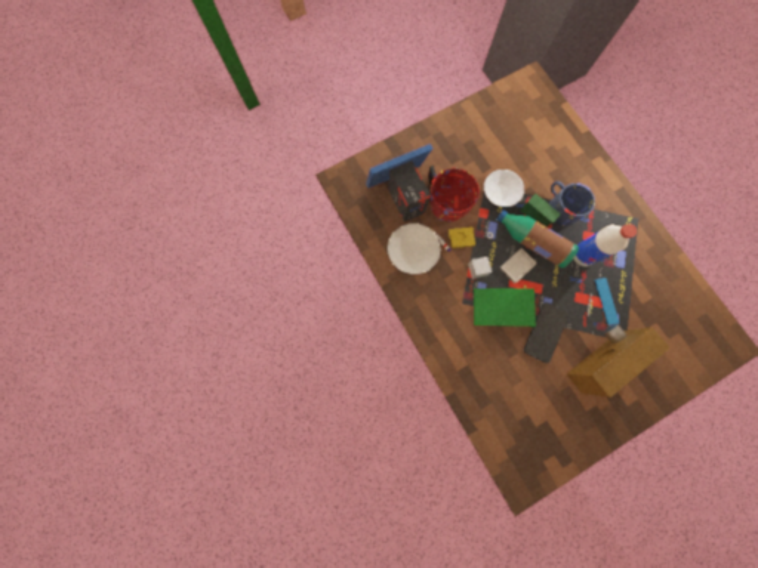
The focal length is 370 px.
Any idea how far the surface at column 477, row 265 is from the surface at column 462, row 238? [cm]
9.2
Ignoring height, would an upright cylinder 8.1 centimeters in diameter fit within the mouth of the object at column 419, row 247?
yes
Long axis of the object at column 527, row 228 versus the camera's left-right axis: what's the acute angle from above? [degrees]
34
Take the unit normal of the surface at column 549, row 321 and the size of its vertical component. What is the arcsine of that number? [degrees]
90
